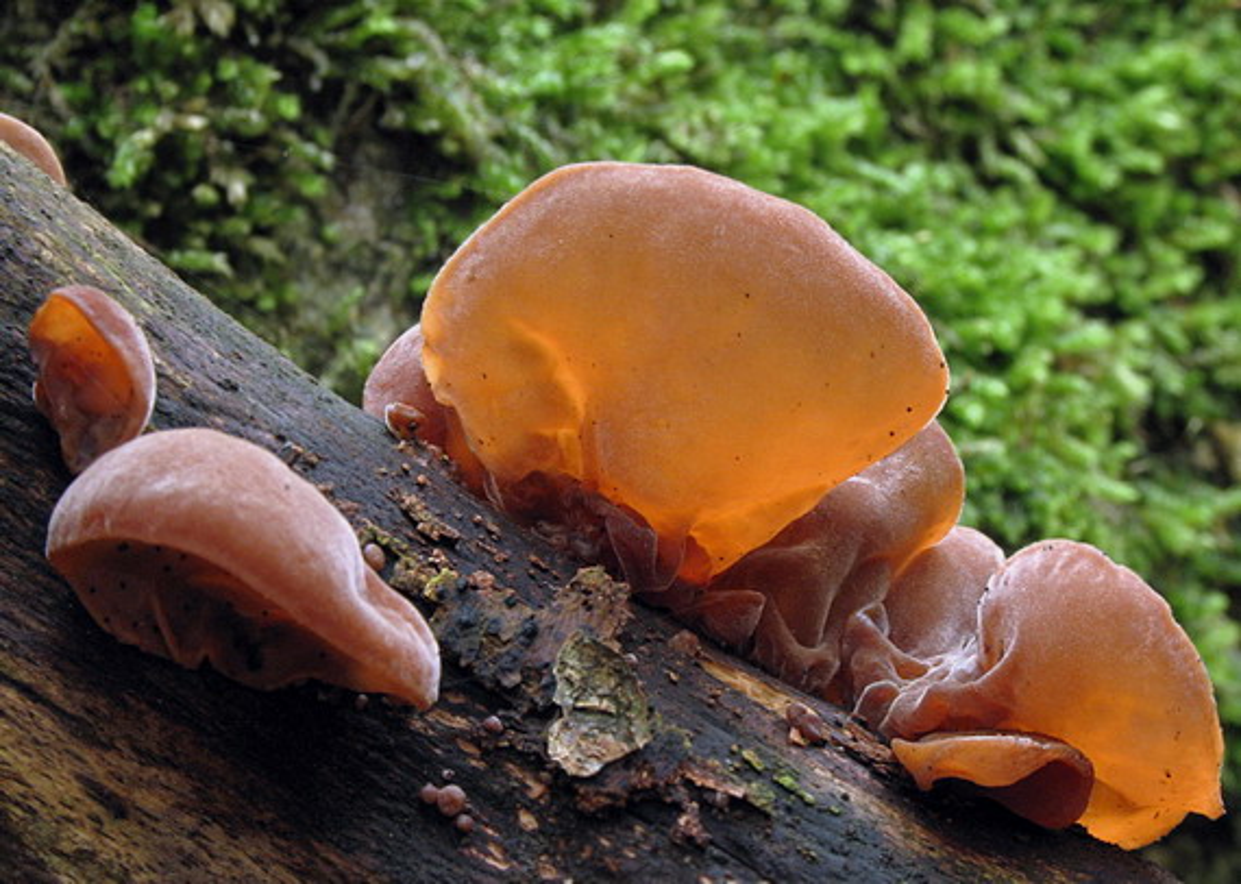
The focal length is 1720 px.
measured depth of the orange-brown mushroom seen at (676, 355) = 17.6 cm.
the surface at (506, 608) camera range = 17.3 cm.
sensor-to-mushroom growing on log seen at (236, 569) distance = 14.7 cm.
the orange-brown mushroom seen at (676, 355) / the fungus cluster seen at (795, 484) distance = 2.1 cm.
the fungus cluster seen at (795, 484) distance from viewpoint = 18.5 cm.
